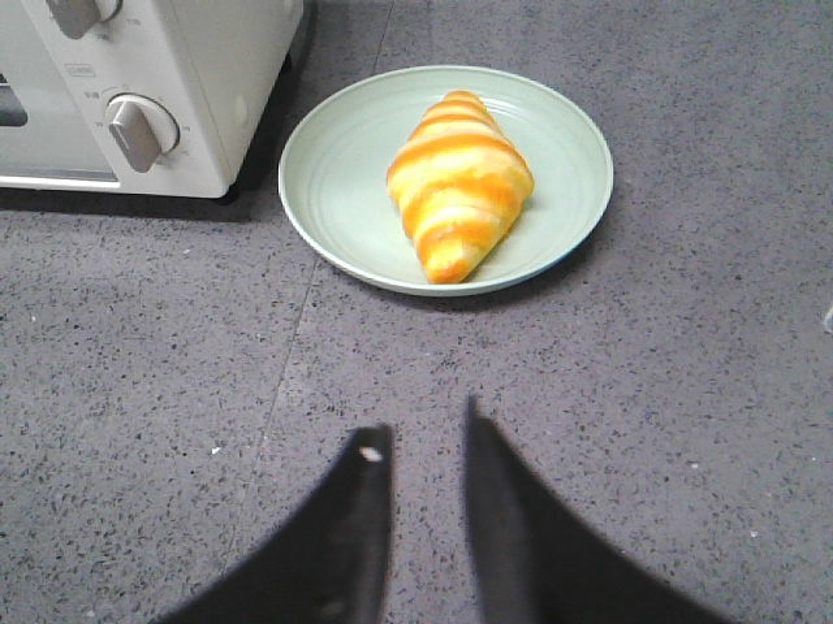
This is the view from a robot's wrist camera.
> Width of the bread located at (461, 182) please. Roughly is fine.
Around 7 cm.
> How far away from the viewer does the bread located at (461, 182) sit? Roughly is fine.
Around 34 cm.
